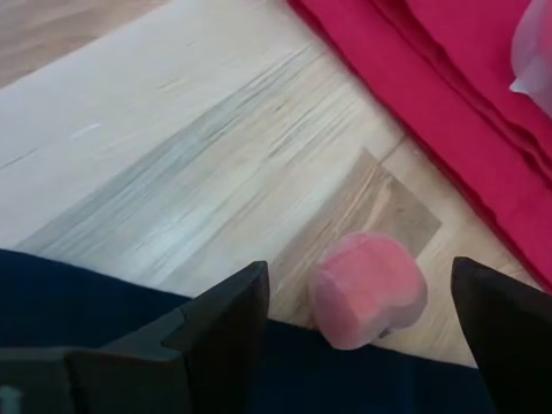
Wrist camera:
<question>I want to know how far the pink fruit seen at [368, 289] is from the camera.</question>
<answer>10.3 centimetres</answer>
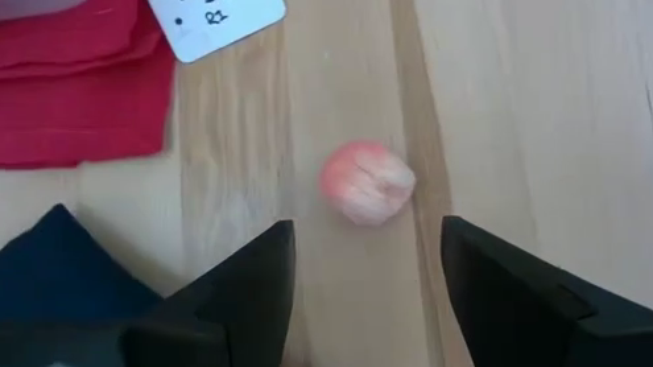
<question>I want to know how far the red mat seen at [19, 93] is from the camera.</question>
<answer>18.0 centimetres</answer>
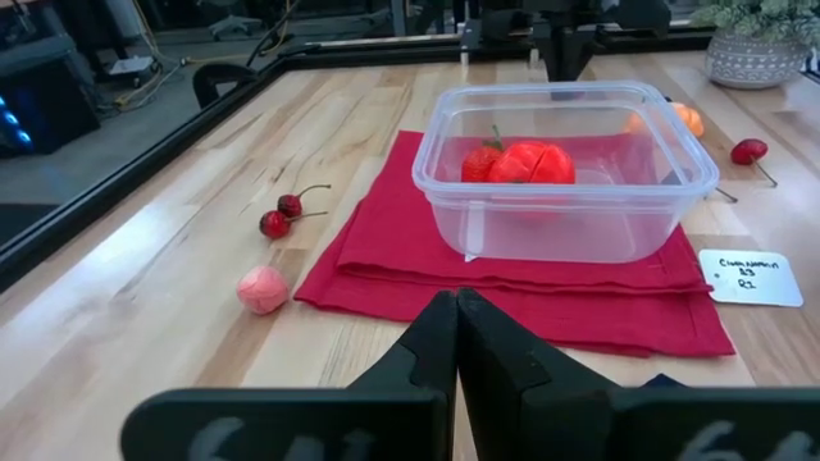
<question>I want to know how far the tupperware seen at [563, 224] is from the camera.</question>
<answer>25.4 centimetres</answer>
